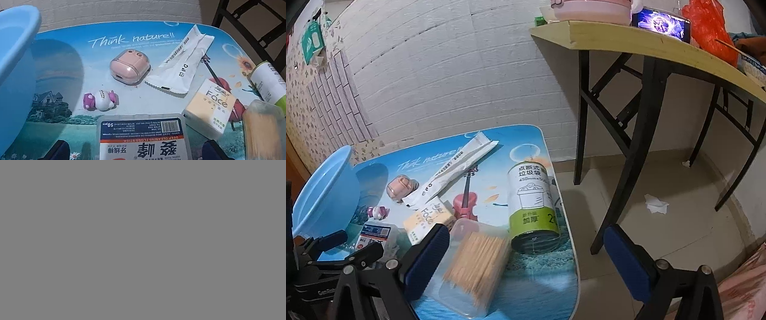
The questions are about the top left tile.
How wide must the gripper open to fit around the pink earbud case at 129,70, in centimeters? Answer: Around 5 cm, I'd say.
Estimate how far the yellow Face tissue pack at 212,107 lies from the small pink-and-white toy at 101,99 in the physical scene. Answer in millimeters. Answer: Straight line: 115 mm.
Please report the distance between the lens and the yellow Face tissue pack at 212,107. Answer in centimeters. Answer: It's about 15 cm away.
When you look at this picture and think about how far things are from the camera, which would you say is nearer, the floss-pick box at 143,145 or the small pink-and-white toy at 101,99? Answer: the floss-pick box
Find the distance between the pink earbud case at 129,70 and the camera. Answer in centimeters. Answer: It's 18 cm away.
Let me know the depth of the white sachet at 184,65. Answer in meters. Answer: The camera is 0.20 m from the white sachet at 184,65.
